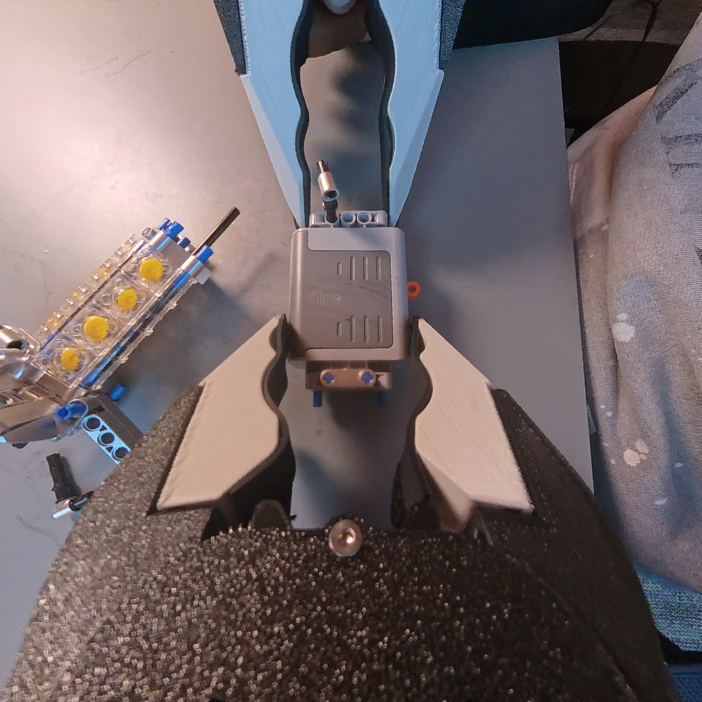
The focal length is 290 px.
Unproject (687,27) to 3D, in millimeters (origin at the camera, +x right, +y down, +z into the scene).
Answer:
(1242, -1191, 1086)

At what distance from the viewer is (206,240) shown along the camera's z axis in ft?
0.500

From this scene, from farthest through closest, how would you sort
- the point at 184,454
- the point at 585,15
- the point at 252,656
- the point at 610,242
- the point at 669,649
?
the point at 669,649, the point at 585,15, the point at 610,242, the point at 184,454, the point at 252,656

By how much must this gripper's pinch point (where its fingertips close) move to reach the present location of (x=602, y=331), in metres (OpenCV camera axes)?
(0.138, 0.003, 0.009)

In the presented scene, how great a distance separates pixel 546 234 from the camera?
0.173 m

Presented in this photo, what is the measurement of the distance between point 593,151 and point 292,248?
0.216 meters

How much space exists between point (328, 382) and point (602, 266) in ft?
0.559

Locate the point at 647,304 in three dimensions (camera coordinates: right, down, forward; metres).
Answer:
(0.140, -0.022, 0.139)

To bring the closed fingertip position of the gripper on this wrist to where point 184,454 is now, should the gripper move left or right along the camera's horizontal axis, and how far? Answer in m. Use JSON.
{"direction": "left", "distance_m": 0.040}

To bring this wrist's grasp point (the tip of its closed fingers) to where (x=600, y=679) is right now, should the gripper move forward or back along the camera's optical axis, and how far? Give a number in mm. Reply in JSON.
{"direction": "back", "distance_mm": 115}

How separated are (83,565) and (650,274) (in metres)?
0.220

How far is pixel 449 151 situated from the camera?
0.607ft

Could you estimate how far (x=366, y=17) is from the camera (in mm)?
123

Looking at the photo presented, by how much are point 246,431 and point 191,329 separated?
0.369ft

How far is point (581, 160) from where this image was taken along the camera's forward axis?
0.201 m

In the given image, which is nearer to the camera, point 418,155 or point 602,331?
point 418,155

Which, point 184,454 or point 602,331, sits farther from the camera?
point 602,331

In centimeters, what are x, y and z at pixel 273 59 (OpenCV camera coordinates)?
(-3.1, -11.5, 11.7)

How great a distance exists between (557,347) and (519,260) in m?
0.054

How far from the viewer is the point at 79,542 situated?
5.4 centimetres

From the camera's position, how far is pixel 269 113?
12.5cm

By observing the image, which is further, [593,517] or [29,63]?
[29,63]

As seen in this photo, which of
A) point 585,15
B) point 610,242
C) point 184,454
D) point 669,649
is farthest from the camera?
point 669,649

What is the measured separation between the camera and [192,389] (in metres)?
0.090

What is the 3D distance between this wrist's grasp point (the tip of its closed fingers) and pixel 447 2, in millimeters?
129

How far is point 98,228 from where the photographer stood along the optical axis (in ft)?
0.579

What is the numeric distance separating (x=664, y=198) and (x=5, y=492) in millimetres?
354
